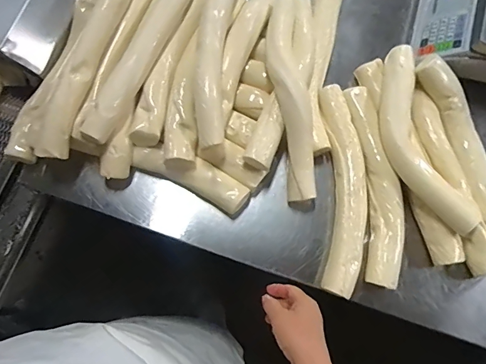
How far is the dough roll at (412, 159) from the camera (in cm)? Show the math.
Edge pixels: (389, 50), (467, 236)
Physical size ≈ 33.0 cm
Apparent size = √((467 − 389)² + (236 − 50)²) = 202 px
Focal length ≈ 390 px
Distance from the camera = focal length × physical size / apparent size = 390 × 33.0 / 202 = 63.7 cm
